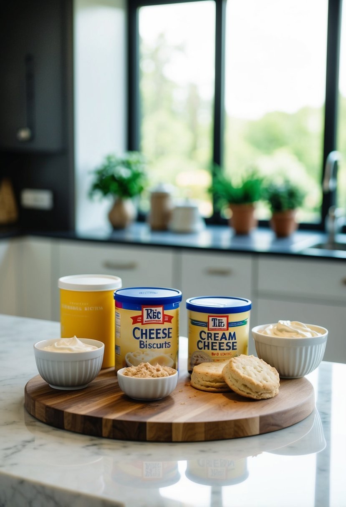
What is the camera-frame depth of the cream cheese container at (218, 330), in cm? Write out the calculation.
Opposite edges: (191, 297), (190, 374)
Actual size across the line of sight: about 12.6 cm
Size in the image = sqrt((191 - 190)^2 + (374 - 297)^2) = 77 px
Focal length: about 620 px
Depth = focal length * actual size / size in the image = 620 * 12.6 / 77 = 101.5 cm
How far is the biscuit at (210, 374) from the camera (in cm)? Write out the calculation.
Opposite edges: (190, 384), (227, 384)
Actual size across the line of sight: about 5.8 cm
Size in the image = 227 - 190 = 37 px
Depth = focal length * actual size / size in the image = 620 * 5.8 / 37 = 97.2 cm
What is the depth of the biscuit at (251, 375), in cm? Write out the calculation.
Opposite edges: (223, 377), (279, 377)
Actual size across the line of sight: about 8.6 cm
Size in the image = 279 - 223 = 56 px
Depth = focal length * actual size / size in the image = 620 * 8.6 / 56 = 95.2 cm
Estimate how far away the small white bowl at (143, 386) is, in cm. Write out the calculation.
Opposite edges: (117, 382), (177, 383)
Actual size across the line of sight: about 8.7 cm
Size in the image = sqrt((177 - 117)^2 + (383 - 382)^2) = 60 px
Depth = focal length * actual size / size in the image = 620 * 8.7 / 60 = 89.9 cm
